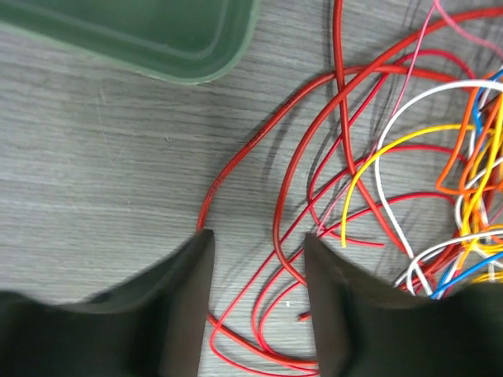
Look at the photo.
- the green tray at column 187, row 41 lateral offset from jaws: 1.0 inches left
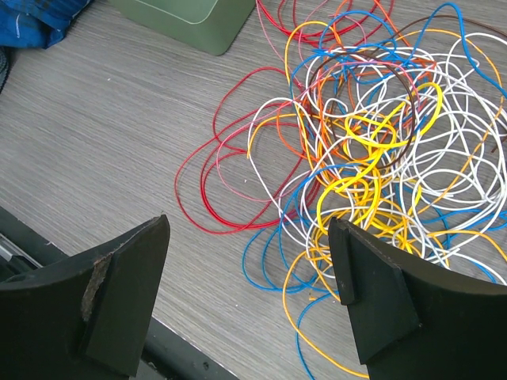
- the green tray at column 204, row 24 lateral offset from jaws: 1.9 inches left
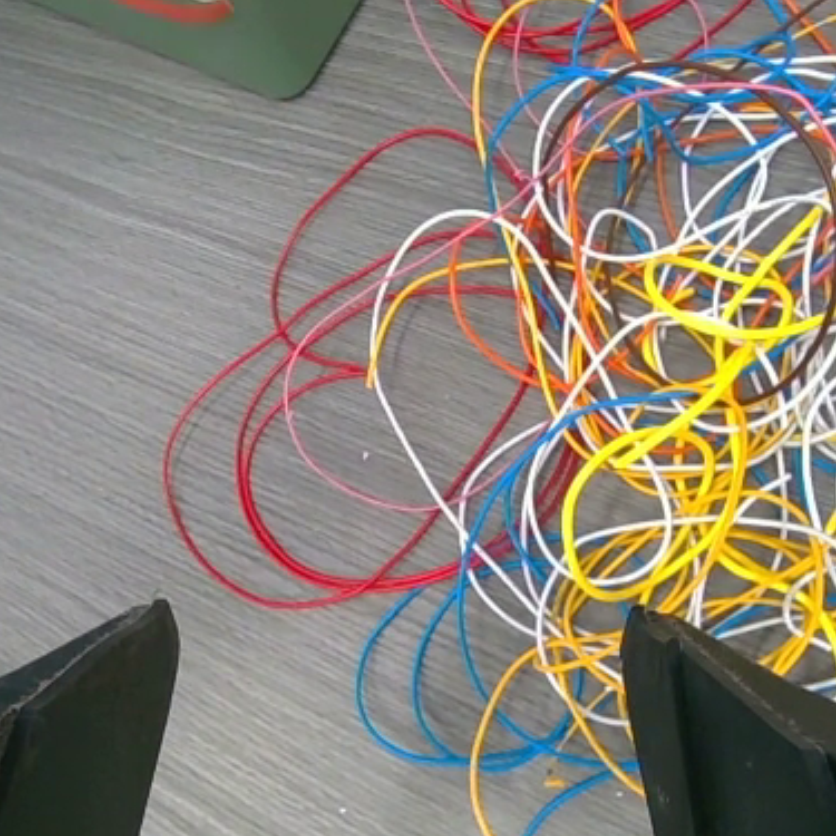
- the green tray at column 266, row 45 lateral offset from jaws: 2.1 inches left
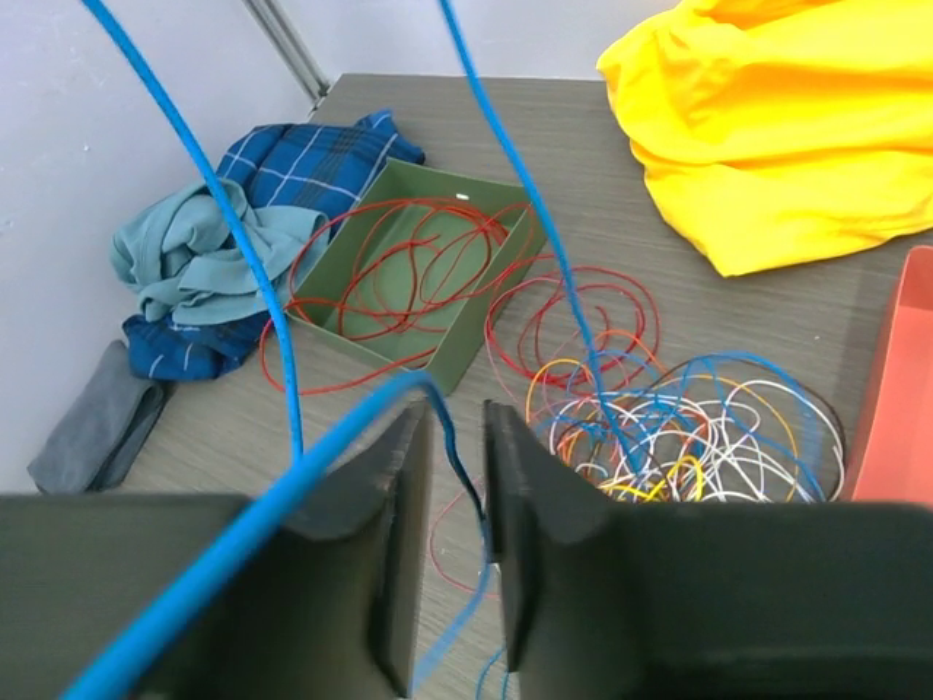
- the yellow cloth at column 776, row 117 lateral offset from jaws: 9.6 inches right
